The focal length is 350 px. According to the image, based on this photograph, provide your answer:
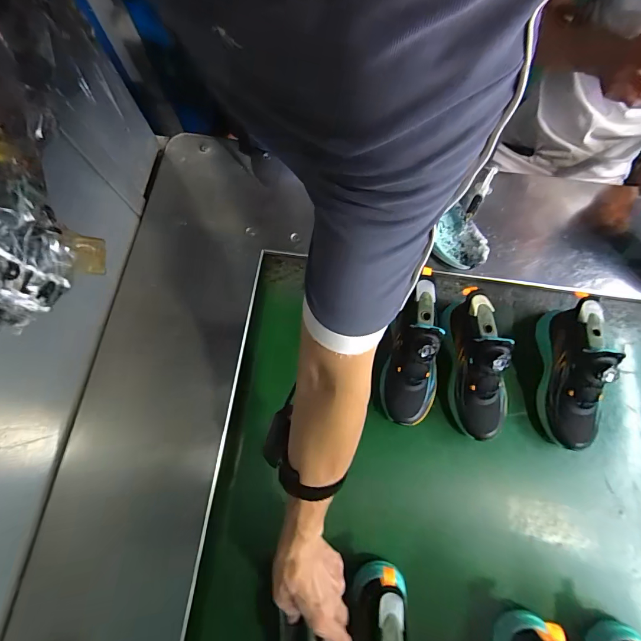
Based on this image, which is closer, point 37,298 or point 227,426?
point 37,298

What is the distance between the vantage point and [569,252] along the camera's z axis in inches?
27.16

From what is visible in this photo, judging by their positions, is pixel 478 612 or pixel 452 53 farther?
pixel 478 612

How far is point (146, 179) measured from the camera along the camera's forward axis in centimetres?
66.3

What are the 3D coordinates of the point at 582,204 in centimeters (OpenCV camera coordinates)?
(59.8, -27.0, 80.2)

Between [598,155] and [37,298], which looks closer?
[37,298]

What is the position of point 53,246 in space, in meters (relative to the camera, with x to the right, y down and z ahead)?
(-0.166, -0.047, 0.214)

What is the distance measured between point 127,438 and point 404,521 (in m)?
0.47

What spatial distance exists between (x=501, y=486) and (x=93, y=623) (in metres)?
0.66

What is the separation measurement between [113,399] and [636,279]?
969 mm

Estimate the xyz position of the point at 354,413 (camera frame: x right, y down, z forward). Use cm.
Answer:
(3.1, 8.4, 33.8)

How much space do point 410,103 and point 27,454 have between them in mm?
674

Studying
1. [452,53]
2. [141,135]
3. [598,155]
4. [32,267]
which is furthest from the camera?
[598,155]

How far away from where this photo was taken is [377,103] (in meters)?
0.15

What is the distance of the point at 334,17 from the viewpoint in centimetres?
14.1

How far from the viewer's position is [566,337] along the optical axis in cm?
59.0

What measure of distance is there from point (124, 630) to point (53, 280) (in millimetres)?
615

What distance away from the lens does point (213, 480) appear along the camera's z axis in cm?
56.0

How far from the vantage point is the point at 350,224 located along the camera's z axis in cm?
21.3

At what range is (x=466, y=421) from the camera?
58.5cm

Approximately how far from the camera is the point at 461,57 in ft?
0.45

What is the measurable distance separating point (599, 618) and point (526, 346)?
392mm

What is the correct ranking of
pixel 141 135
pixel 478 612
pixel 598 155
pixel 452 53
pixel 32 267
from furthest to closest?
pixel 598 155 > pixel 141 135 > pixel 478 612 > pixel 32 267 > pixel 452 53
